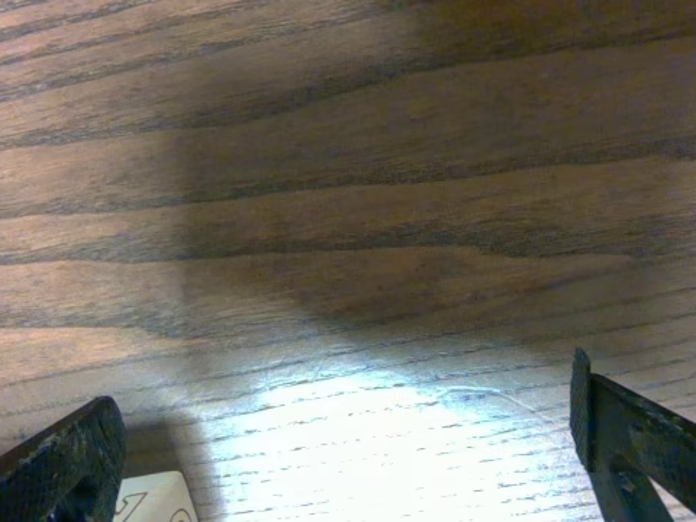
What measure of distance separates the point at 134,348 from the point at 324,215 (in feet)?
0.201

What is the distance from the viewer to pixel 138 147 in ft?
0.376

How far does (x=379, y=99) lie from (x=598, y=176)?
0.052 meters

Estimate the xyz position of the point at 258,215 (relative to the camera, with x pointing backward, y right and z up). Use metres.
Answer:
(-0.114, -0.022, 0.011)

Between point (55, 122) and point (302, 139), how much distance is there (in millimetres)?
63

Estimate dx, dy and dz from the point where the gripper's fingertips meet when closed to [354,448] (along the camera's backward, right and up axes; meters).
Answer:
(-0.025, 0.004, -0.013)

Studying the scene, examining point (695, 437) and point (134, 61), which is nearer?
point (695, 437)

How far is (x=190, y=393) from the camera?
122mm

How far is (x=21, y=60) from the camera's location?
0.375 ft

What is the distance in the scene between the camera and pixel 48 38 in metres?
0.113

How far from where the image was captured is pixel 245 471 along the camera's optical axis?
0.404 feet

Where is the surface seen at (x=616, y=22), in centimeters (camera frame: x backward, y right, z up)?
(-10.2, 5.8, 5.2)

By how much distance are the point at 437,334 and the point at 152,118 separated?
0.285 feet

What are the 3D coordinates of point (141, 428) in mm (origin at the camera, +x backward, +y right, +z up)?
(-124, -55, -45)

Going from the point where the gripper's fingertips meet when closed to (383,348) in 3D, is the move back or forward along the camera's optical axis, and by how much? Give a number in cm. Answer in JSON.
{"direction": "forward", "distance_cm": 2.1}

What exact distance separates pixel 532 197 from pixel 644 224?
1.00 inches

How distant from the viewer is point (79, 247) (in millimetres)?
119

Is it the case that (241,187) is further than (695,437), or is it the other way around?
(241,187)

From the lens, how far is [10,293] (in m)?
0.123

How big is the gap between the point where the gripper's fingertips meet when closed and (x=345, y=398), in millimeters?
23

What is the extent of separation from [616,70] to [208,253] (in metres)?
0.102

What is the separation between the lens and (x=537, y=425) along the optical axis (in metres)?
0.115

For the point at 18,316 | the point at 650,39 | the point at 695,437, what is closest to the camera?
the point at 695,437

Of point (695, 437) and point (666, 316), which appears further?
point (666, 316)

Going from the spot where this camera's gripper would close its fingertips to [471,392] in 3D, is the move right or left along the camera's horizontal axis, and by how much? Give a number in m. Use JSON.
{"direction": "right", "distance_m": 0.033}

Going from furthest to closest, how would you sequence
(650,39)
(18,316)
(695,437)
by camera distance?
(18,316) > (650,39) > (695,437)

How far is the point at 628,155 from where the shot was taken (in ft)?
0.345
